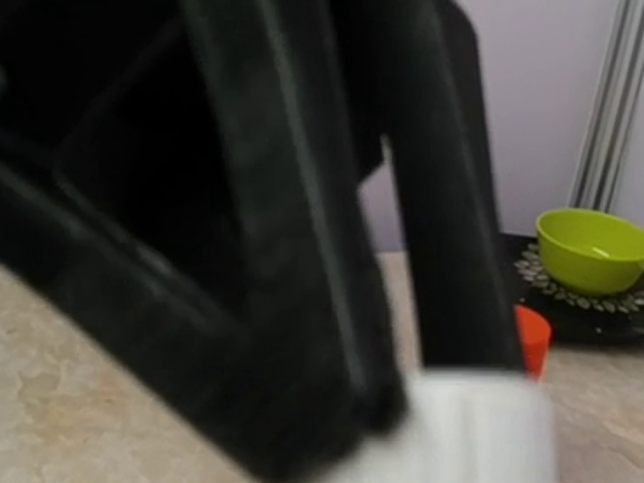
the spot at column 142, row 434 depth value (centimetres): 54.2
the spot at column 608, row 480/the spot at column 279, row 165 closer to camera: spot at column 279, row 165
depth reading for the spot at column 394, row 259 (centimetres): 84.2
